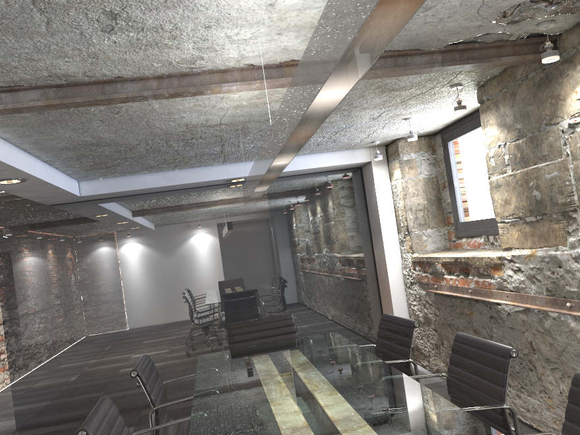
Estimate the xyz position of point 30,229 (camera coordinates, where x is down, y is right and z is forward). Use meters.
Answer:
(0.11, -2.43, 5.55)

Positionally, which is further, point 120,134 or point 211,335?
point 211,335

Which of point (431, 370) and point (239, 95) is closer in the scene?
point (239, 95)

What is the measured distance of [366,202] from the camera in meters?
5.97

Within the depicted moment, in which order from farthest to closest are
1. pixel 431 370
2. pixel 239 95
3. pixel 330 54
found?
pixel 431 370
pixel 239 95
pixel 330 54

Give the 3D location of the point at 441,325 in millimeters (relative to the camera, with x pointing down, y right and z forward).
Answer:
(891, 1240, 4761)

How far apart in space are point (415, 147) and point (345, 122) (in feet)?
4.37

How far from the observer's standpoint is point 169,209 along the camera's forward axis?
5.73 m

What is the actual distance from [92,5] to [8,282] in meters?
4.35

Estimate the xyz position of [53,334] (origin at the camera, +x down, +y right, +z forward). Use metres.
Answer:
(1.09, -2.21, 5.52)

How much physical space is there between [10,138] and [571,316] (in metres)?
3.21

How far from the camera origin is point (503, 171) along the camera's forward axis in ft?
11.4

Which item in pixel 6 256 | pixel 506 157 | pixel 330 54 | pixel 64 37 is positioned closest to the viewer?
pixel 330 54

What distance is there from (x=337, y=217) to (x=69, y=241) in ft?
8.52

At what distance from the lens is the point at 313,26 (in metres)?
2.27

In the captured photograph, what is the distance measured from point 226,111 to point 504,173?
1.69 metres

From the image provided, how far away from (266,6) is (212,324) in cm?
414

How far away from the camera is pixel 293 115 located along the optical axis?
1.52 m

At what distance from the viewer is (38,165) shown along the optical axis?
4033mm

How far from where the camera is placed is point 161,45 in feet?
7.38

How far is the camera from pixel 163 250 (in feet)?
18.7

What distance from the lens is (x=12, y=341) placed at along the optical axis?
5.47 m
